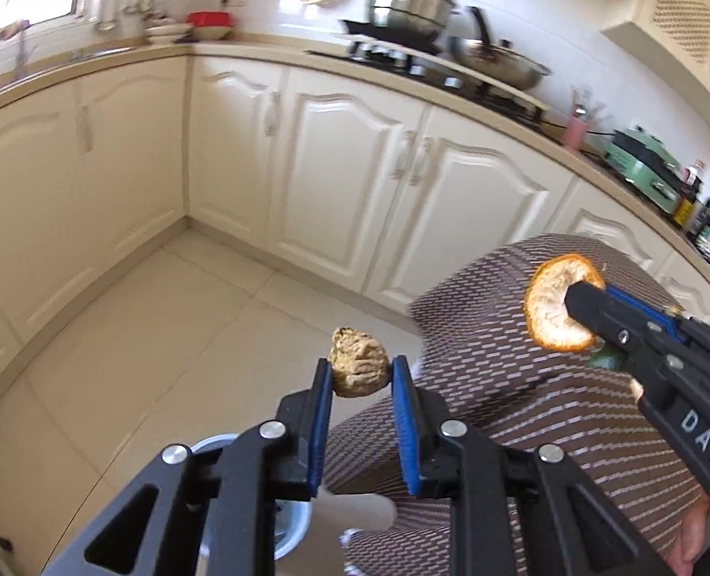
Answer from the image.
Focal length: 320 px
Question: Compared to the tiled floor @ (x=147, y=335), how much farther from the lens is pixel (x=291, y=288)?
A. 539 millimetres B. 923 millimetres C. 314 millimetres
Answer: C

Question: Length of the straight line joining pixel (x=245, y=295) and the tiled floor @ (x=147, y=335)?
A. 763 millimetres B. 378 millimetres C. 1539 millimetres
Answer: B

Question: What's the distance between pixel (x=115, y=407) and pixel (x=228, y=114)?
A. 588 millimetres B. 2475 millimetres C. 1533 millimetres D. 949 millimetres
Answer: D

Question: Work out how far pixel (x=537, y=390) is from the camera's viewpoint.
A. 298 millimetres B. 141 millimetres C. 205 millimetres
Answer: C

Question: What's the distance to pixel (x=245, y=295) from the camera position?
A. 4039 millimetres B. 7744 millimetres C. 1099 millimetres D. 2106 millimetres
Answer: C

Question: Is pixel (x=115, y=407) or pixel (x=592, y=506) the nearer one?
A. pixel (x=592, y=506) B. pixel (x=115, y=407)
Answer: A

